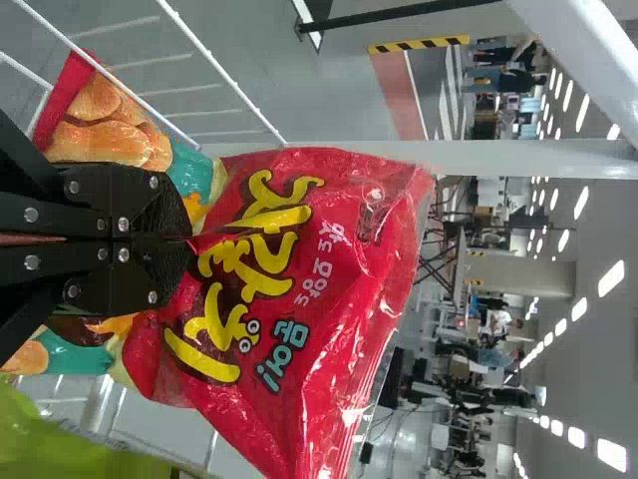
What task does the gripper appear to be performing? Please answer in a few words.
Handling a snack bag

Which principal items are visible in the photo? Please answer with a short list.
Snack bags, black gripper, white wire rack, people, ceiling lights

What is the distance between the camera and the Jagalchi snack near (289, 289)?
14.7cm

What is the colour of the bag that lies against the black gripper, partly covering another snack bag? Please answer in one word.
Red

